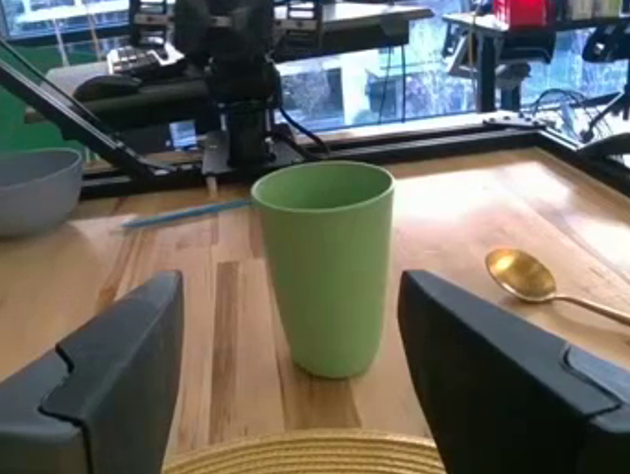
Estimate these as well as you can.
How far left or right of the fingertips is the cup at column 319, row 294?
Options: right 0.032 m | left 0.032 m
right 0.032 m
Tell me the gap between the fingertips and the utensil at column 520, row 273.
Options: 0.149 m | 0.240 m | 0.093 m | 0.384 m
0.384 m
how far ahead along the gripper direction is the cup at column 319, row 294
Options: 0.818 m | 0.410 m | 0.103 m | 0.206 m
0.206 m
Looking through the gripper camera, what's the vertical distance between the gripper's aim line and the cup at column 319, row 294?
Options: up 0.120 m | down 0.120 m
down 0.120 m
